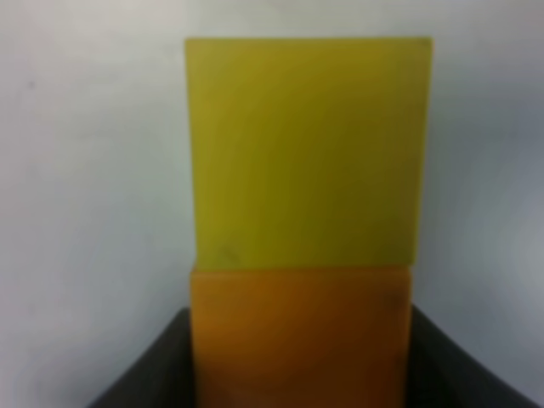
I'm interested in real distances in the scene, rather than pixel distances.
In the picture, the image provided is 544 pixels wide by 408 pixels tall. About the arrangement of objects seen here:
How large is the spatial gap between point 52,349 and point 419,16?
123mm

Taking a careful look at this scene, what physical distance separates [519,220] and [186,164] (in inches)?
3.45

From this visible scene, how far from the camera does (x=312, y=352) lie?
0.332ft

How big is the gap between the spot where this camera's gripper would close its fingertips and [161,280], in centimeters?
3.5

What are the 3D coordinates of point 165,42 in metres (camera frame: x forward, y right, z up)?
(0.118, -0.025, 0.037)

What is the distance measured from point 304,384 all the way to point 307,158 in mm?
45

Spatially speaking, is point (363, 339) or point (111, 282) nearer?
point (363, 339)

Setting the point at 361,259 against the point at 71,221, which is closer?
the point at 361,259

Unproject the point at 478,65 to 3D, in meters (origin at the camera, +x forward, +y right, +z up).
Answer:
(0.126, 0.049, 0.033)

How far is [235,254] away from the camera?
9.7 cm

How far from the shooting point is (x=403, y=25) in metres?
0.12

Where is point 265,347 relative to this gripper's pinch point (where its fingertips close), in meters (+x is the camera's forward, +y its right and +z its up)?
(-0.019, -0.004, 0.002)

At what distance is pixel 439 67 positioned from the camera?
4.94 inches

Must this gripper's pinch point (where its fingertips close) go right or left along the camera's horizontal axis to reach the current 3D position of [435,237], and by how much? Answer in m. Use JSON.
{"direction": "right", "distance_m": 0.040}

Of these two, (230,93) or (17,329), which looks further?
(17,329)

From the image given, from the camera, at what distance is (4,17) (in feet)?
0.37

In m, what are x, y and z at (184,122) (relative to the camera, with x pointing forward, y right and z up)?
(0.123, -0.021, 0.019)

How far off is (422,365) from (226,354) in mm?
40

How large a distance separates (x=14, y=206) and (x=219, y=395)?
0.07 metres

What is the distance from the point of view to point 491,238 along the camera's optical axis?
0.452 feet

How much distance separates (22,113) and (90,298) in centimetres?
4.7

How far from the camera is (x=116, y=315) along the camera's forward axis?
0.13 meters

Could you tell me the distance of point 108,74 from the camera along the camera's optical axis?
0.12m

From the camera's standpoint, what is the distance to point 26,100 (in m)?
0.12
